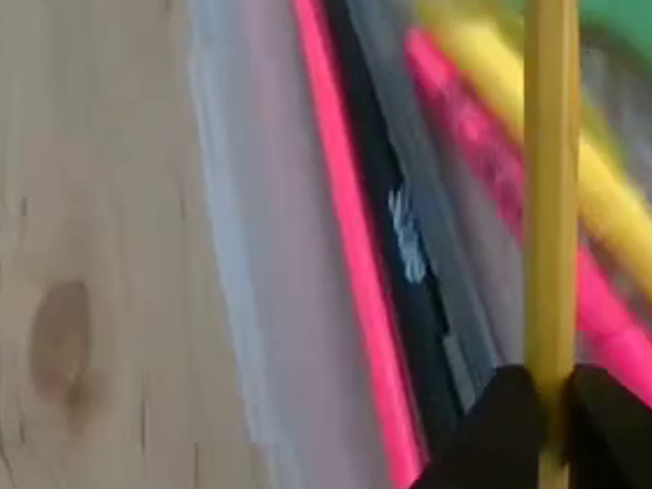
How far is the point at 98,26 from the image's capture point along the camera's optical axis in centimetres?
20.1

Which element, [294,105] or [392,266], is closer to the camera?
[392,266]

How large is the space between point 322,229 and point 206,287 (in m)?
0.031

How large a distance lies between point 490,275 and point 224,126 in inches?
2.89

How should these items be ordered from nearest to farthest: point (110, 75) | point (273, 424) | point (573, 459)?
point (573, 459) < point (273, 424) < point (110, 75)

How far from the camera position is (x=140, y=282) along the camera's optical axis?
18.5cm

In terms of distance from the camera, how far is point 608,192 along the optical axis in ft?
0.440

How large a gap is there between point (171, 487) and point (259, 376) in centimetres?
3.2

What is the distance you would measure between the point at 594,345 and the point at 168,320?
0.097m

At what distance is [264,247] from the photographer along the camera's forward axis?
0.174 meters

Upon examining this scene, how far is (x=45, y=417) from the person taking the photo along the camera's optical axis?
0.188m

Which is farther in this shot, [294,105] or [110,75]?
[110,75]

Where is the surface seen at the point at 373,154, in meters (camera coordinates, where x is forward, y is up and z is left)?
(0.156, 0.018, -0.010)

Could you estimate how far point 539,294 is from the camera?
0.314 ft

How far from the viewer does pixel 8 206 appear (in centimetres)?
20.2

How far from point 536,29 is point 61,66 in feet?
0.470

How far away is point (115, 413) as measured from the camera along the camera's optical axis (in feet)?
0.595

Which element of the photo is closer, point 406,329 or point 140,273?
point 406,329

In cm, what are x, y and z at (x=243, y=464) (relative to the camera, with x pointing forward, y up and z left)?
(16.8, -4.8, 1.7)

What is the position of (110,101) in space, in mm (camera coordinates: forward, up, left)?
(196, 34, 50)

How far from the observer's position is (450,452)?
7.4 centimetres

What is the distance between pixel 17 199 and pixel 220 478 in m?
0.086

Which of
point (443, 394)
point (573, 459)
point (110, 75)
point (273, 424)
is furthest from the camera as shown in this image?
point (110, 75)
